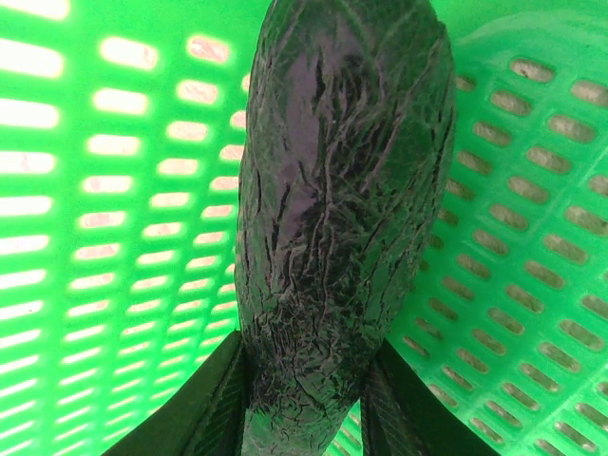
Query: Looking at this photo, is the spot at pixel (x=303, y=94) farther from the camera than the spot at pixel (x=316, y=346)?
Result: No.
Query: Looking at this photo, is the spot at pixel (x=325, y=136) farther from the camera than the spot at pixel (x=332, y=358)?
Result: No.
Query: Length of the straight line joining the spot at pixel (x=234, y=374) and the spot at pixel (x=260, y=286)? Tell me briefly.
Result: Estimated: 22 mm.
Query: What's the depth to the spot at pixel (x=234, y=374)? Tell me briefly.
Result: Somewhere near 79 mm.
